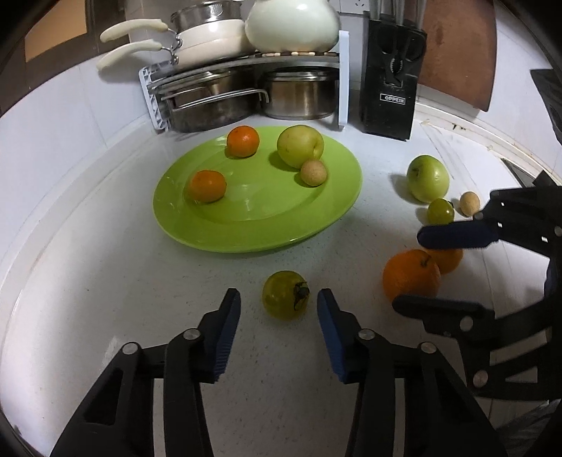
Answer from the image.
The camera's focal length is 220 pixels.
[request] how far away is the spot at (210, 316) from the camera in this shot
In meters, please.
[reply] Depth: 0.089 m.
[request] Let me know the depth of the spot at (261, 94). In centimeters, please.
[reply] Its depth is about 33.5 cm.
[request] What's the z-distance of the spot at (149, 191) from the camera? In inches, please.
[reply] The spot at (149, 191) sits about 9.7 in away.
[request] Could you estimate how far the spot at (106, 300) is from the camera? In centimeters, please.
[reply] It's 14.2 cm away.
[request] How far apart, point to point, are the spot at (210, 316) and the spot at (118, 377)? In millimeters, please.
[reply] I'd say 50 mm.
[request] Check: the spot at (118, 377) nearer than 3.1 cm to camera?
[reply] Nope
